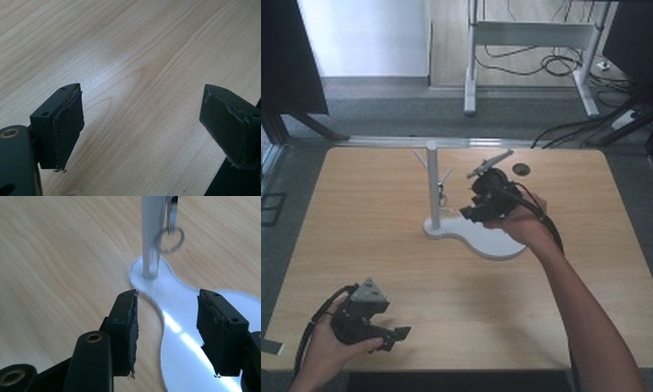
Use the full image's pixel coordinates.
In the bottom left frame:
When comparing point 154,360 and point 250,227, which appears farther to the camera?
point 250,227

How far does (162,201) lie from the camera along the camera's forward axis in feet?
0.477

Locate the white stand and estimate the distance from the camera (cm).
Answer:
[184, 359], 21.7 cm

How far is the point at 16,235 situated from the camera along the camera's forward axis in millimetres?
323

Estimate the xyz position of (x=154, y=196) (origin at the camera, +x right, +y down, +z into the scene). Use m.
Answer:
(0.018, -0.071, 0.140)

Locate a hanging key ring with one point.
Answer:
(170, 238)

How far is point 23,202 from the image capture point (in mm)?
349

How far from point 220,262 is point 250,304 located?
0.248 feet

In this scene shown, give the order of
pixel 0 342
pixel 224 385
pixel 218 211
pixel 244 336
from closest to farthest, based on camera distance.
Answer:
pixel 244 336 → pixel 224 385 → pixel 0 342 → pixel 218 211

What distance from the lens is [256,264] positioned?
0.268 m

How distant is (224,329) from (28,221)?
353 mm

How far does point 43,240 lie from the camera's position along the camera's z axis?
1.032 feet

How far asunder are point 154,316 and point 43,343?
0.142 m

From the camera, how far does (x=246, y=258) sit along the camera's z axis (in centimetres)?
27.4

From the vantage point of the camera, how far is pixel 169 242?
29.5cm

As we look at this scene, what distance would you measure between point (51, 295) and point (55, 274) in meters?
0.032

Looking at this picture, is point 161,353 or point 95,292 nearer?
point 161,353

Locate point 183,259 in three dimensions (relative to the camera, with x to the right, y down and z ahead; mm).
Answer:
(79, -50, 281)

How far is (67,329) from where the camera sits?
256mm
